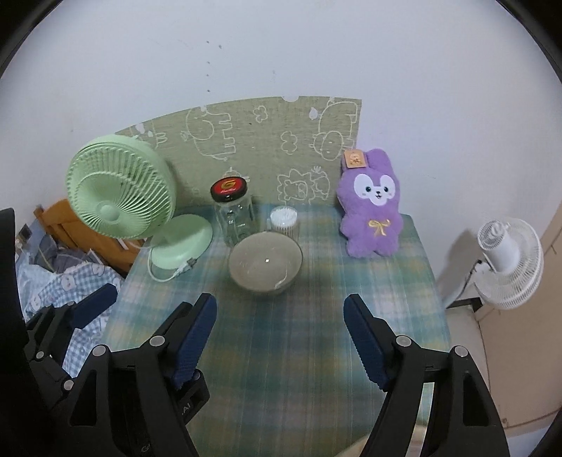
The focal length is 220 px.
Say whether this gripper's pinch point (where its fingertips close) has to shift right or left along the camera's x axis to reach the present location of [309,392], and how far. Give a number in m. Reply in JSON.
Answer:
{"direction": "right", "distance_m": 0.044}

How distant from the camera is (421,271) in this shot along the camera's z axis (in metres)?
0.388

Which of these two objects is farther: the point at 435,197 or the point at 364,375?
the point at 435,197

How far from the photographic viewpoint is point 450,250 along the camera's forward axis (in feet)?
1.997

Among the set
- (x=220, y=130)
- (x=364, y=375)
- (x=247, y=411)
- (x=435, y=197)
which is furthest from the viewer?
(x=435, y=197)

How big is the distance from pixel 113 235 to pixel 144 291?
156 millimetres

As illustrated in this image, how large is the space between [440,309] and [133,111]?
31.42 inches

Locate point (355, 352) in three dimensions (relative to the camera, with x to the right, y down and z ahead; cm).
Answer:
(12.2, 17.9, 29.9)

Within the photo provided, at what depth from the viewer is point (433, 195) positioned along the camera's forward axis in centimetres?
46.5

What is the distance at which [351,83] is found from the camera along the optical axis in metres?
0.312

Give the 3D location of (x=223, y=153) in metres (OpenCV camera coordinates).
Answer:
(-0.127, -0.198, 0.453)

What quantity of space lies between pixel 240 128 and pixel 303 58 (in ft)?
0.648

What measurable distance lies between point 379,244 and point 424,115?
0.303 meters

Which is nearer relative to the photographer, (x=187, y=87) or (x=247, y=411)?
(x=247, y=411)

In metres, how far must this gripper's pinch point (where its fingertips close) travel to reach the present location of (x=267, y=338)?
0.238

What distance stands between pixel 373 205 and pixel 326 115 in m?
0.200

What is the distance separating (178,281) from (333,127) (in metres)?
0.451

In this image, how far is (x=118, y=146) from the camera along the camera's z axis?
21.2cm

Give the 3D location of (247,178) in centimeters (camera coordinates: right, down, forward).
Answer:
(-7.6, -14.9, 49.8)

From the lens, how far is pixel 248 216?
41.6 centimetres

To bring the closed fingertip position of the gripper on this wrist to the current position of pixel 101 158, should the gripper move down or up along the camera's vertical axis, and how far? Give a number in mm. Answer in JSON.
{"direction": "up", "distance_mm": 153}

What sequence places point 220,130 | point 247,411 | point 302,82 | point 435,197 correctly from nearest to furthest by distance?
point 247,411
point 302,82
point 220,130
point 435,197

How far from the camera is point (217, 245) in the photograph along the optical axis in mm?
483

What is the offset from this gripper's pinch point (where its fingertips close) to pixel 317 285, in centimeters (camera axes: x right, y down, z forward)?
(7.0, 4.7, 26.5)

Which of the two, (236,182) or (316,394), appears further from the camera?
(236,182)

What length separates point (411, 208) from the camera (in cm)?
50.7

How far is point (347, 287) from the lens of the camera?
0.385 meters
